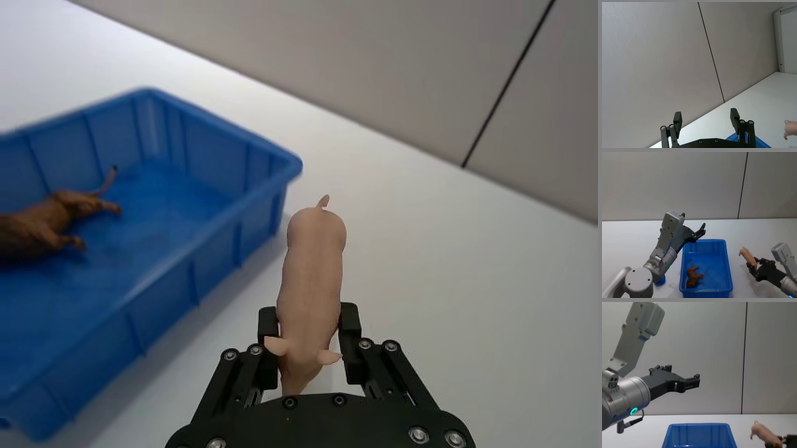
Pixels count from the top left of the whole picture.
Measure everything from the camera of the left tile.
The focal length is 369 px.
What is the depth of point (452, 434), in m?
0.10
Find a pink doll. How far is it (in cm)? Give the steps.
Pixel: (310, 270)
Endpoints: (279, 294), (340, 297)
Apparent size = √((340 − 279)² + (297 − 294)²) = 61 px
Real size ≈ 2.8 cm
Distance from the camera = focal length × real size / apparent size = 369 × 2.8 / 61 = 16.9 cm
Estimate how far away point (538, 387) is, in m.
0.25
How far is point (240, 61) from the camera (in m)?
0.56
